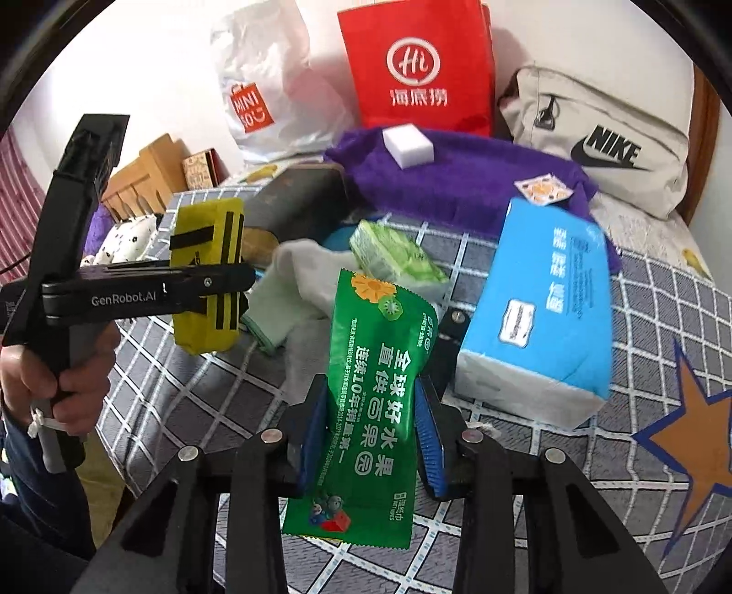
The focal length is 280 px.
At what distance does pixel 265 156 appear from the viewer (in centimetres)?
46.9

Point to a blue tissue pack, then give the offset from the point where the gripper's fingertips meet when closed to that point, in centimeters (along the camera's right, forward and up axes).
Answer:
(545, 311), offset (9.1, 0.1, 3.6)

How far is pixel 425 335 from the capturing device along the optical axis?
121 mm

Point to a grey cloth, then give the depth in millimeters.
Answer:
[307, 270], 189 millimeters

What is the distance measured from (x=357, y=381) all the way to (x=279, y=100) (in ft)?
1.526

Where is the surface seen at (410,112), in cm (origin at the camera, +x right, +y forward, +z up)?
(6.4, 38.0, 32.9)

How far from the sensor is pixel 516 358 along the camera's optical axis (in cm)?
12.1

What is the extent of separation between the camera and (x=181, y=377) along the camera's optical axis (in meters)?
0.200

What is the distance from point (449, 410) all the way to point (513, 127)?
18.44 inches

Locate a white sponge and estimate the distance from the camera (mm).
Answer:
[407, 146], 333 mm

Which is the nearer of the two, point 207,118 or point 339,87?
point 339,87

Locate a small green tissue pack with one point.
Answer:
(398, 256)

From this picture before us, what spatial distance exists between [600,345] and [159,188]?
117.7 centimetres

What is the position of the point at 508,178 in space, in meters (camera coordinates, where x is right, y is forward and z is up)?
(0.182, 0.316, 0.177)

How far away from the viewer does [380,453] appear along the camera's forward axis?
0.318 feet

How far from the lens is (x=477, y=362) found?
0.433 feet

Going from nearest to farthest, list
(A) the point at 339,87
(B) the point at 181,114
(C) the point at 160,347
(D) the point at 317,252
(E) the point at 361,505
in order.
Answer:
(E) the point at 361,505 → (D) the point at 317,252 → (C) the point at 160,347 → (A) the point at 339,87 → (B) the point at 181,114

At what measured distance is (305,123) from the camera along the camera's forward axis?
0.396 metres

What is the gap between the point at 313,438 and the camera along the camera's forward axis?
0.078 metres

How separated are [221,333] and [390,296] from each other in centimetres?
11.6

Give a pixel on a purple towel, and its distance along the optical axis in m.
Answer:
[458,178], 0.326 m

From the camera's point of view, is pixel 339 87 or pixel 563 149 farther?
pixel 339 87
